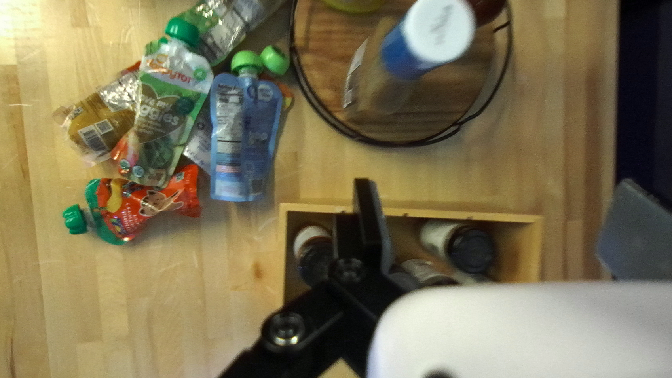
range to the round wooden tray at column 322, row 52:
17.4in.
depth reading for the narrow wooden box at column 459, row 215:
16.3in.
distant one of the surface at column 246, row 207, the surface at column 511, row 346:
The surface at column 246, row 207.
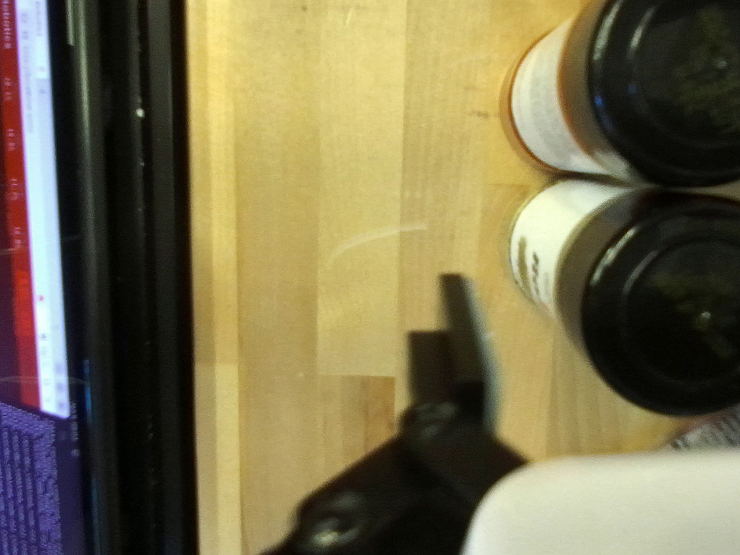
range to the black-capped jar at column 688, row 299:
5.2in.
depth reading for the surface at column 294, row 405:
9.8in.
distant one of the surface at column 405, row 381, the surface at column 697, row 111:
The surface at column 405, row 381.
